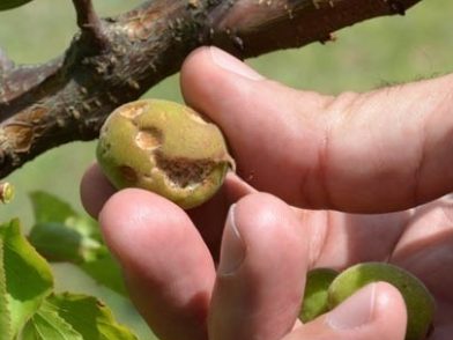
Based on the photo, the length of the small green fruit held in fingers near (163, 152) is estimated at 2.6 centimeters.
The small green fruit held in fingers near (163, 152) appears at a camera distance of 32.6 centimeters.
